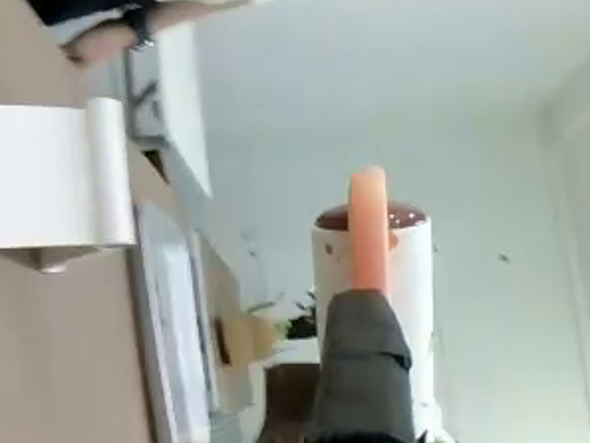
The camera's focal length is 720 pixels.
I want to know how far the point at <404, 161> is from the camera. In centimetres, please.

About 438.7 cm from the camera.

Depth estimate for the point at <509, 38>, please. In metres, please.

3.513 m.

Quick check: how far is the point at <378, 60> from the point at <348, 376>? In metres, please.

Close to 3.759 m.

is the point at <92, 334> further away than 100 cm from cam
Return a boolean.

False

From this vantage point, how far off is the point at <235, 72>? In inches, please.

Around 152.0 in.

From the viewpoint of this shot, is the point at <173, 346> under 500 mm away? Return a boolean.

False

